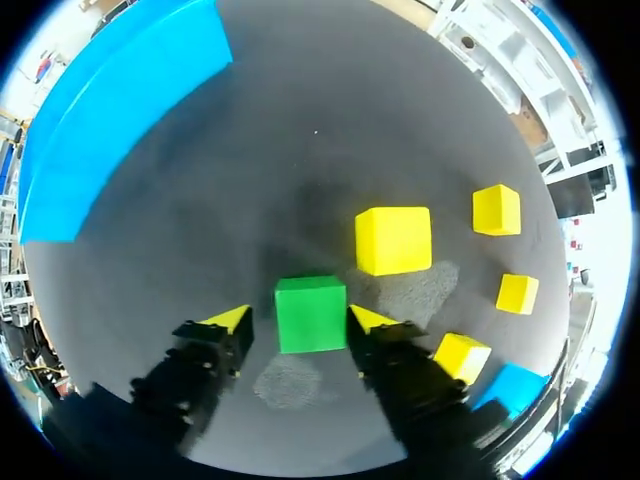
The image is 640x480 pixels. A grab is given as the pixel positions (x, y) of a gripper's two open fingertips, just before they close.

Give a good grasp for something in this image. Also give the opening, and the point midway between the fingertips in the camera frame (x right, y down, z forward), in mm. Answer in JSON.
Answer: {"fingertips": [[386, 196], [394, 285]], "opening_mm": 47, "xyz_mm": [43, 4, 102]}

